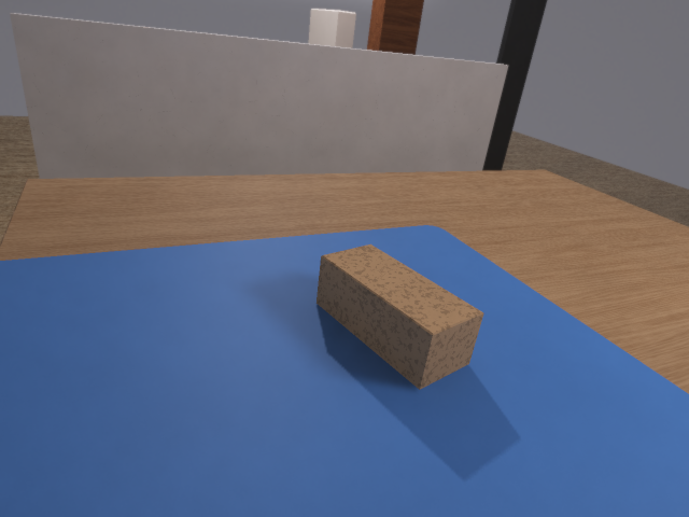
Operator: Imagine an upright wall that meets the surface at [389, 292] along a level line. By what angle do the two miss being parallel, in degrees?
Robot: 90°
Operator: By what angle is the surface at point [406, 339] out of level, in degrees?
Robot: 90°
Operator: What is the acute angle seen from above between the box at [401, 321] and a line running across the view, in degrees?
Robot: 52°
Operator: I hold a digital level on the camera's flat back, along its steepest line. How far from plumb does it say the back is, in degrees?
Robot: 26°
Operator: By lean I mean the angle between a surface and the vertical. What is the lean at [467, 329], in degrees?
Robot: 0°
